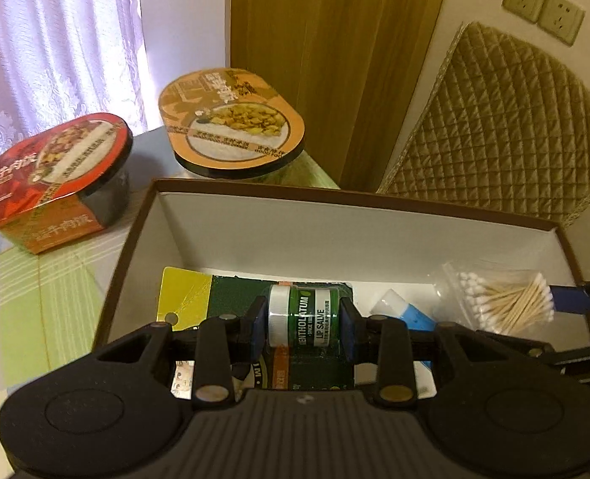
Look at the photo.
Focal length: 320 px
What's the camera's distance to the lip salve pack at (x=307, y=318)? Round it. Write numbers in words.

Thirteen centimetres

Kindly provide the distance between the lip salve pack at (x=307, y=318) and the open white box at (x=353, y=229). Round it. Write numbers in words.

Eleven centimetres

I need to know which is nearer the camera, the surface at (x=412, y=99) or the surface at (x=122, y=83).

The surface at (x=412, y=99)

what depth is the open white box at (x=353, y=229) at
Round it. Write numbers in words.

Twenty-three centimetres

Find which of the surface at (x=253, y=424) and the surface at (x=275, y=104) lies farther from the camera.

The surface at (x=275, y=104)

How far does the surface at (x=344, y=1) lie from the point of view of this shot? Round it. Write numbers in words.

Forty-one centimetres

